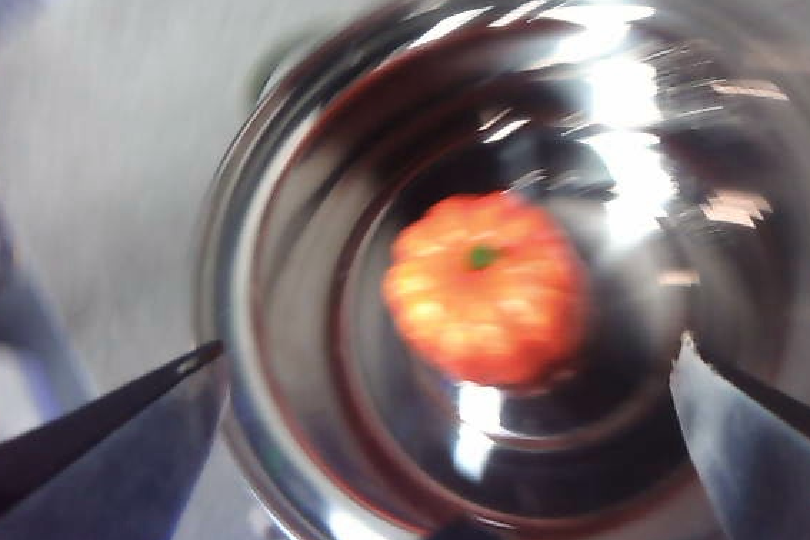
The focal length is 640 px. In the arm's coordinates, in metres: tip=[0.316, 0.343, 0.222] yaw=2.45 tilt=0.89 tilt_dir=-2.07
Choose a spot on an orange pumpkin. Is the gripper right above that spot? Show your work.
Orange pumpkin: at (483, 286)
Spot straight below the gripper: (530, 467)
Offset right in the image ≈ -0.009 m
Offset up in the image ≈ 0.056 m
Image right, in the arm's axes = (cos(yaw), sin(yaw)) = (cos(2.45), sin(2.45)) = (-0.770, 0.638)
Image up, in the arm's axes = (-sin(yaw), cos(yaw)) = (-0.638, -0.770)
Move = offset right × image right + offset up × image up = -0.009 × (-0.770, 0.638) + 0.056 × (-0.638, -0.770) = (-0.029, -0.049) m
Goal = tip + move = (0.316, 0.343) + (-0.029, -0.049) = (0.287, 0.294) m
Distance to move = √((-0.029)² + (-0.049)²) = 0.057 m
Lined up (within 0.02 m)? 0.057 ≥ 0.02, so no
